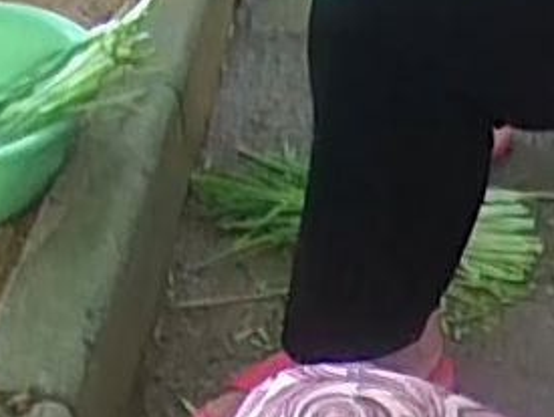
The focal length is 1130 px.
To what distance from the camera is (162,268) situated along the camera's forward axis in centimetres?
120.6

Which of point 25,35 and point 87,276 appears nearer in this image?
point 87,276

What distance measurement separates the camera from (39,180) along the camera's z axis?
3.579 ft

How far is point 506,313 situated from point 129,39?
474 millimetres

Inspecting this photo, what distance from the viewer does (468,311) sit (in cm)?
121.8

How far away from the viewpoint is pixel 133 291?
3.533ft

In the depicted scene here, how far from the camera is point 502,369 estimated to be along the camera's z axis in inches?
43.79

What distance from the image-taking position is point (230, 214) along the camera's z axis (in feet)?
4.47

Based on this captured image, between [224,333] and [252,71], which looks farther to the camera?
[252,71]

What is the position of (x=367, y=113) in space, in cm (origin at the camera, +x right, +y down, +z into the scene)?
(6.9, -7.3, 88.4)

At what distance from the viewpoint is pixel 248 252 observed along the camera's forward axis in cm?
130.7

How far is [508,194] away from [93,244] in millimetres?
593

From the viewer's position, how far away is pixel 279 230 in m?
1.32

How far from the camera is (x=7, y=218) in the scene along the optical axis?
3.648 ft

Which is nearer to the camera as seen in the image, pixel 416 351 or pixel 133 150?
pixel 416 351

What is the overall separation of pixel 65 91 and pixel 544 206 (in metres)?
0.62

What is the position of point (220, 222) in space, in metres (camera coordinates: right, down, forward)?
(-0.068, 0.017, 1.356)

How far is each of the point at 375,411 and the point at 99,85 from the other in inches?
29.26

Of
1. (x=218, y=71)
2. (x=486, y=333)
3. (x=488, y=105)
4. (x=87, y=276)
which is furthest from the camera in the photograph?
(x=218, y=71)

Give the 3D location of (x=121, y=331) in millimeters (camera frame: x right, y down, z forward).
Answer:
(-142, 113, 1030)

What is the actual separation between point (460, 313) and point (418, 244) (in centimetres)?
23.3

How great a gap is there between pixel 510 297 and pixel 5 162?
549mm

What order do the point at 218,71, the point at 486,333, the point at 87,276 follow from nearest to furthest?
the point at 87,276
the point at 486,333
the point at 218,71
